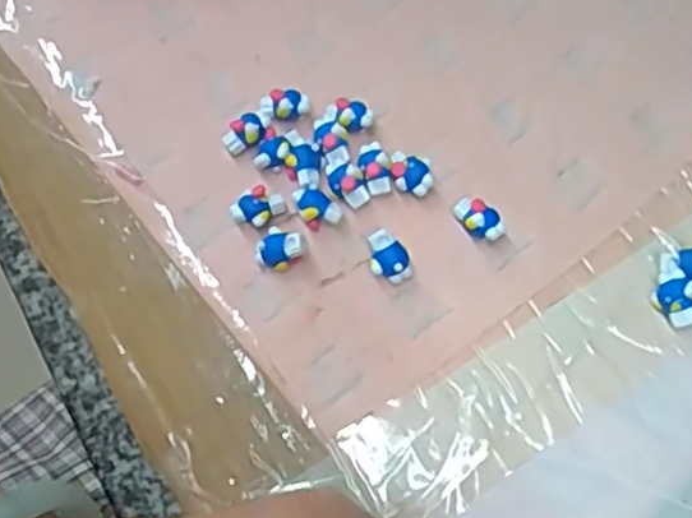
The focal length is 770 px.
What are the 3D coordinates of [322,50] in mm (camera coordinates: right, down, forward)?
(-11, -97, 358)

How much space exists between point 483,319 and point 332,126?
10.3 cm

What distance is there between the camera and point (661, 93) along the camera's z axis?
342 mm

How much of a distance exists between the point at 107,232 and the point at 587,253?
201 millimetres

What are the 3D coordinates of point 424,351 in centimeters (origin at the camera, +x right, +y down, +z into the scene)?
(3.1, 3.6, 30.2)

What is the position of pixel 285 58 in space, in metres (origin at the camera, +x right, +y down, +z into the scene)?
(-0.028, -0.093, 0.357)

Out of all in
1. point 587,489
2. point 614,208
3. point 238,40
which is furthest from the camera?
point 238,40

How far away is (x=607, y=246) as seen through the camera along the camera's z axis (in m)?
0.315

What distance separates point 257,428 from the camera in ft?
0.971

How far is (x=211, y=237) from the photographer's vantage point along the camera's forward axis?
0.325 metres

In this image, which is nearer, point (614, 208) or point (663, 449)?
point (663, 449)

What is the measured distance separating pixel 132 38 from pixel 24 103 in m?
0.057

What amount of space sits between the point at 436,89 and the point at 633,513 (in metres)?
0.195

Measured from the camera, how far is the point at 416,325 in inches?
12.03

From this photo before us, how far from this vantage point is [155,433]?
0.303 metres

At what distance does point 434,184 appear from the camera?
1.062 ft

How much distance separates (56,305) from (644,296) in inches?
9.52

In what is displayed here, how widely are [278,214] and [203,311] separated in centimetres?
5.0

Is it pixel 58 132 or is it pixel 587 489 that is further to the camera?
pixel 58 132

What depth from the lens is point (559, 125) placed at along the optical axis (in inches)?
13.36

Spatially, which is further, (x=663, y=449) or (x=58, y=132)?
(x=58, y=132)

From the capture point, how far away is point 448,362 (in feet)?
0.983

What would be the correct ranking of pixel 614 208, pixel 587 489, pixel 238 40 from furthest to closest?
pixel 238 40
pixel 614 208
pixel 587 489
